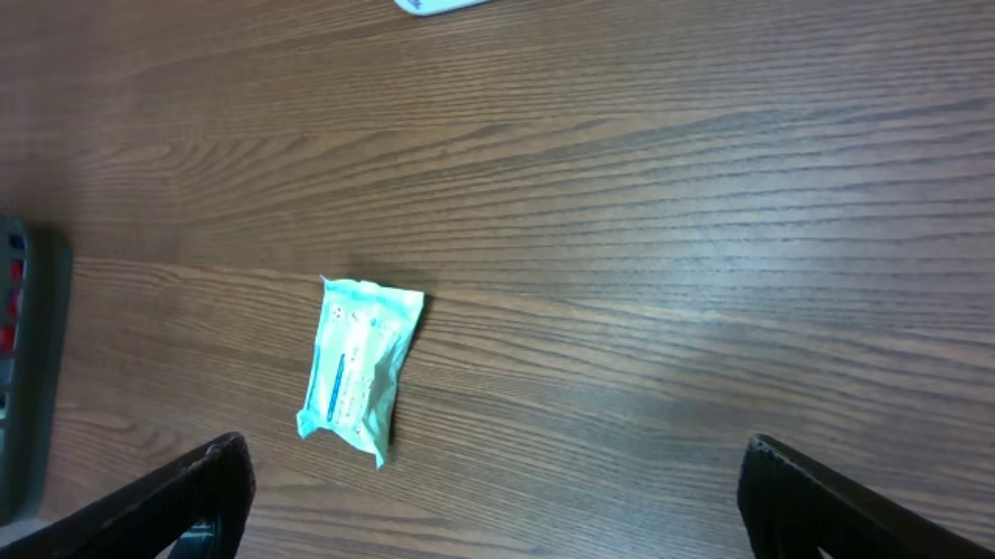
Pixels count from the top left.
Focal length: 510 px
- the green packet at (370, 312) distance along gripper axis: 0.25 m
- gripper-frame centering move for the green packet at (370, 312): 0.09 m to the left and 0.10 m down
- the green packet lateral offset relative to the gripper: 0.09 m to the left
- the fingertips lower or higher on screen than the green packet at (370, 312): lower
